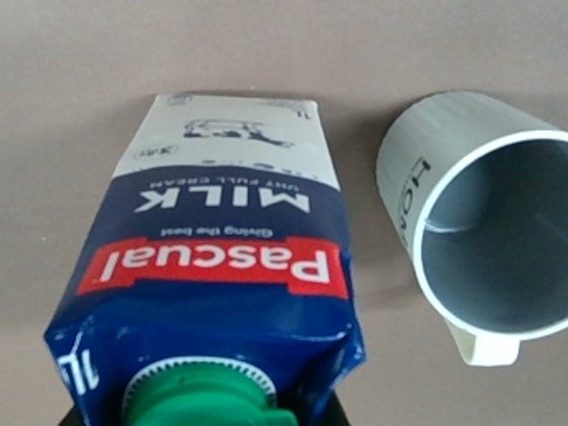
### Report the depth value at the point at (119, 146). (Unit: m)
0.315m.

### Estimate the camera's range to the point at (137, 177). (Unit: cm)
19.0cm.

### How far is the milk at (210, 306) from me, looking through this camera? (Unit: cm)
13.0cm.

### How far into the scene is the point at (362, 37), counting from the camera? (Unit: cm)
29.9cm.

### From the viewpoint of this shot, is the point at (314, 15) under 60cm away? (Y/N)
Y.

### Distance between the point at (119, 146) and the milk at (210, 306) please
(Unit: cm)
20.3cm.

